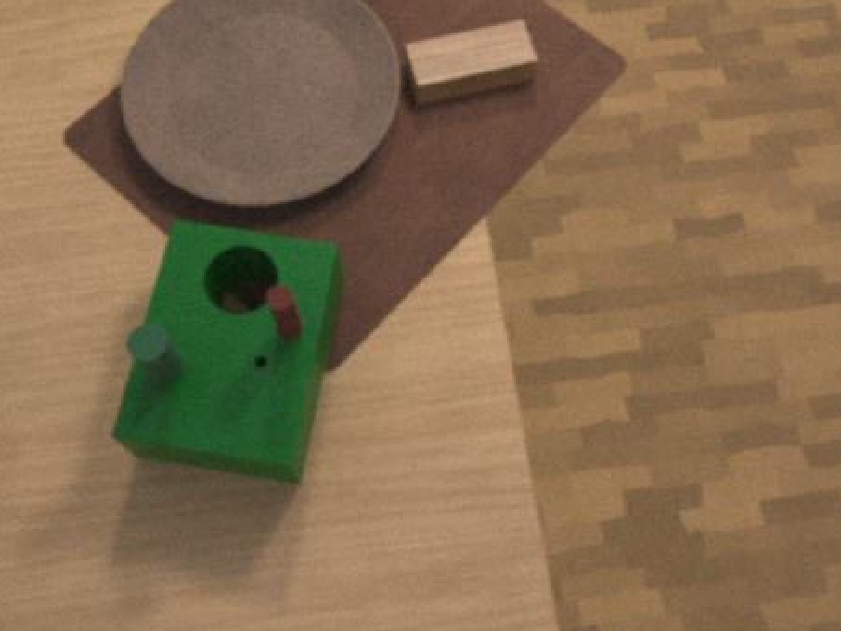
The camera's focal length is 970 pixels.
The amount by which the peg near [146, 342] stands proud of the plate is 5 cm.
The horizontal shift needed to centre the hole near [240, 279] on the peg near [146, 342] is 8 cm.
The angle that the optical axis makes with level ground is 70°.
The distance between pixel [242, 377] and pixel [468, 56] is 32 cm.
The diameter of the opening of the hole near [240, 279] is 5 cm.
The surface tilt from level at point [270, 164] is 1°.
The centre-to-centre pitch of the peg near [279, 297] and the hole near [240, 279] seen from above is 5 cm.
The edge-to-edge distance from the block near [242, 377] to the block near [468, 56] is 16 cm.
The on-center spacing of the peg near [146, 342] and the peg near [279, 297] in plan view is 9 cm.
